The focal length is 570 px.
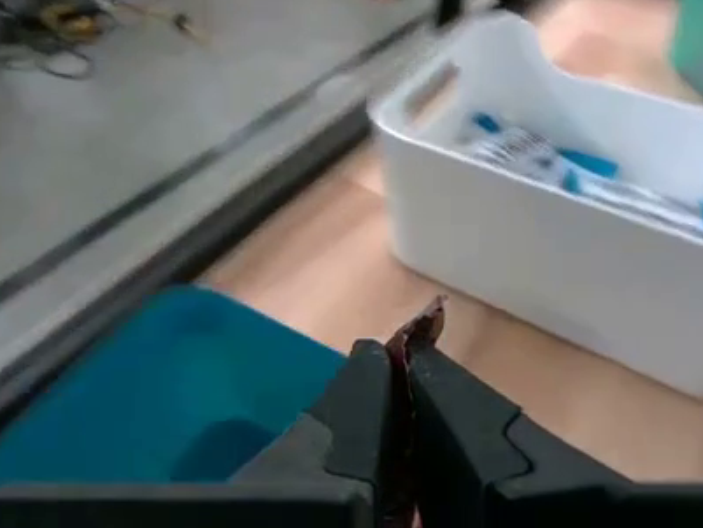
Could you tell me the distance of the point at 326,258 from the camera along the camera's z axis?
29.7cm

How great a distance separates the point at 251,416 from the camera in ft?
0.748

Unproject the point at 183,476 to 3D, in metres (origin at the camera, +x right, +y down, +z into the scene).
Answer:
(-0.065, 0.081, 0.216)

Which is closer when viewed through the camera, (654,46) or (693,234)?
(693,234)

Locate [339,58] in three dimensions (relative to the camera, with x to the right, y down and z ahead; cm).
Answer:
(-5.0, -80.4, 222.4)

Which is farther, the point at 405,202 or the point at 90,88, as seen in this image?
the point at 90,88

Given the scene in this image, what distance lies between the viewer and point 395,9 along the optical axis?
252.2 cm

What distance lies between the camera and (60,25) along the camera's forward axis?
2.459 m

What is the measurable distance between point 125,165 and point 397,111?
170.1 centimetres

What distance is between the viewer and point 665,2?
0.508 m

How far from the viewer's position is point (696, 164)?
0.973 ft

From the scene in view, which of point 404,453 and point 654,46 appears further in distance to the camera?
point 654,46

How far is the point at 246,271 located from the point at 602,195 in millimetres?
183

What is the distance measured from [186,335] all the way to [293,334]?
4.5 cm

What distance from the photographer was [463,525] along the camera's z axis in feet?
0.219

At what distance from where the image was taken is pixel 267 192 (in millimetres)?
314

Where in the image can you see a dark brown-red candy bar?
(430, 320)

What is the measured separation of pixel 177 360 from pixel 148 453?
38 millimetres
